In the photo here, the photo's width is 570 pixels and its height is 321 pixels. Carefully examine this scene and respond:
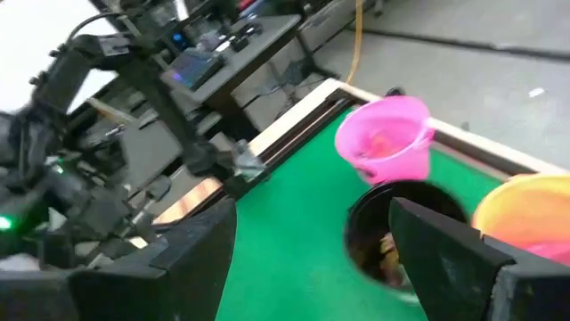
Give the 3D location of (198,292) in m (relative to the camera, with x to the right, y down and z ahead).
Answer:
(-0.023, 0.033, 0.073)

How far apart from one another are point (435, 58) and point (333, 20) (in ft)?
5.37

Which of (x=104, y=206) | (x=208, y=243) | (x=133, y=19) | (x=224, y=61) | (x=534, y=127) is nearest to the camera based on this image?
(x=208, y=243)

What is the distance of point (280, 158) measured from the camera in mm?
726

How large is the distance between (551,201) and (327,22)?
11.376ft

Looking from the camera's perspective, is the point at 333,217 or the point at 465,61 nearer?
the point at 333,217

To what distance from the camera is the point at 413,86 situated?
1993 mm

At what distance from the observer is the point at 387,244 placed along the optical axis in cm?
43.9

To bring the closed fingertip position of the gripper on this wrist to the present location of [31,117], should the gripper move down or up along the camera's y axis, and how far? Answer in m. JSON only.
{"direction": "up", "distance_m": 0.075}

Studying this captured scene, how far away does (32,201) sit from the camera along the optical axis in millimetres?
346

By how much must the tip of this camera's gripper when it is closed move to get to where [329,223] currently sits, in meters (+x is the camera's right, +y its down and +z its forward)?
(0.063, 0.098, 0.434)

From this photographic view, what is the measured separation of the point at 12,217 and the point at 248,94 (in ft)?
9.53

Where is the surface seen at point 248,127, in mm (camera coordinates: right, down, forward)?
(-154, -122, 1070)

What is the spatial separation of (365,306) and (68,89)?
0.54m

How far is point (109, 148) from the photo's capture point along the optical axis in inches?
124.47

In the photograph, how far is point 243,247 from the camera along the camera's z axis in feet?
1.99

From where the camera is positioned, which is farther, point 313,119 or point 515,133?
point 515,133

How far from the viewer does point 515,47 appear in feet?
5.82

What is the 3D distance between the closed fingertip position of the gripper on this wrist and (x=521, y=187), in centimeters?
31.9

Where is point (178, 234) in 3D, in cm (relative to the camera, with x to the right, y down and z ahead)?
(-2.9, 1.9, 7.5)

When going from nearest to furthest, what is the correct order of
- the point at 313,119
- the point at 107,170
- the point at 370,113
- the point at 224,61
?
the point at 370,113 < the point at 313,119 < the point at 224,61 < the point at 107,170

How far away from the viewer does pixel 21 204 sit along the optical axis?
1.110 ft

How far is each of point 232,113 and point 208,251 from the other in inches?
38.14

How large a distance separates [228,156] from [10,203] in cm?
39.0

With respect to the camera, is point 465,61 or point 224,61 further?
point 465,61

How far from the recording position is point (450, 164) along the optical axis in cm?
50.1

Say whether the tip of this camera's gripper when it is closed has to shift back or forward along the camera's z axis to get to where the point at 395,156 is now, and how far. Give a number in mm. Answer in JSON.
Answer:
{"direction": "forward", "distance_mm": 310}
